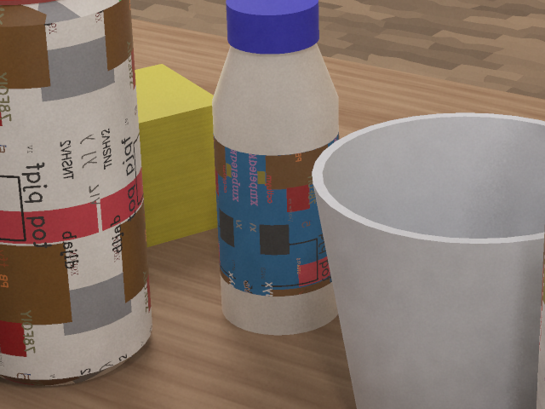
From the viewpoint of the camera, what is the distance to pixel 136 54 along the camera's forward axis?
0.821 metres

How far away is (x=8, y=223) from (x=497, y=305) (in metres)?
0.157

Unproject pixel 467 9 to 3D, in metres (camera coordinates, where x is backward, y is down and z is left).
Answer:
(-3.679, -0.433, -0.433)

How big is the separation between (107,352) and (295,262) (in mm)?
70

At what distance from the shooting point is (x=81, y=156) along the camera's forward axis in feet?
1.645

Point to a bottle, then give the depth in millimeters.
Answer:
[272, 168], 537 millimeters

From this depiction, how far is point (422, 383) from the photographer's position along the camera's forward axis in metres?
0.461

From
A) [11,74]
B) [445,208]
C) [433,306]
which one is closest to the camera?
[433,306]

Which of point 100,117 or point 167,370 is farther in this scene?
point 167,370

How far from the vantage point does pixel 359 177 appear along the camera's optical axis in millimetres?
500

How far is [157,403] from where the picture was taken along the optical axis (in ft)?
1.725

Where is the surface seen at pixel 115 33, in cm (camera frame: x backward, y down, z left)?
(-49.8, -5.1, 4.7)

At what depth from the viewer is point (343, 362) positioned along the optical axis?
54.6 centimetres

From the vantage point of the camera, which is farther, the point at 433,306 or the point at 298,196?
the point at 298,196

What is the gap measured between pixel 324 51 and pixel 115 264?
2.960 metres

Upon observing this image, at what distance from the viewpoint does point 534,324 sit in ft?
1.470

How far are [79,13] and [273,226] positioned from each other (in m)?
0.104

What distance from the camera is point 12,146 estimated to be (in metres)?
0.495
